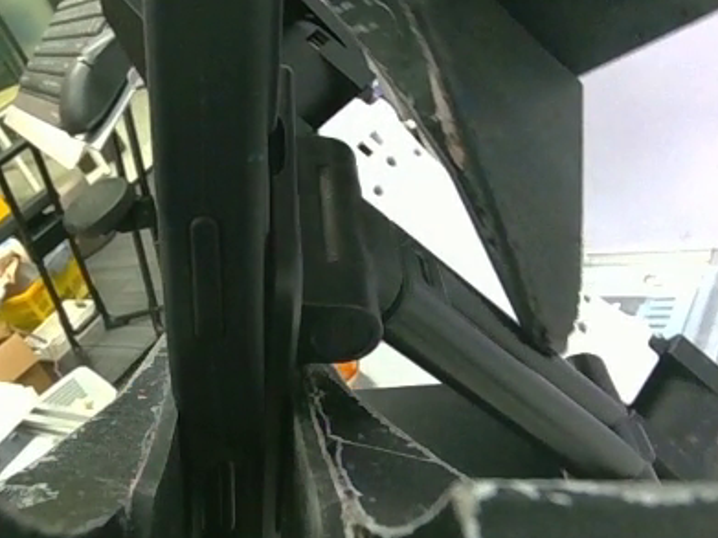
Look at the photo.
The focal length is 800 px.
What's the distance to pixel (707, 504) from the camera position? approx. 0.037 meters
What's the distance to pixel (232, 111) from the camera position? approx. 0.079 meters
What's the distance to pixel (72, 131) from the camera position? approx. 0.556 meters
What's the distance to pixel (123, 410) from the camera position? approx. 0.099 meters
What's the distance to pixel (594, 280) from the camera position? approx. 0.729 meters
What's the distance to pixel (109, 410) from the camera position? approx. 0.099 meters
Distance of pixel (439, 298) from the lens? approx. 0.148 meters
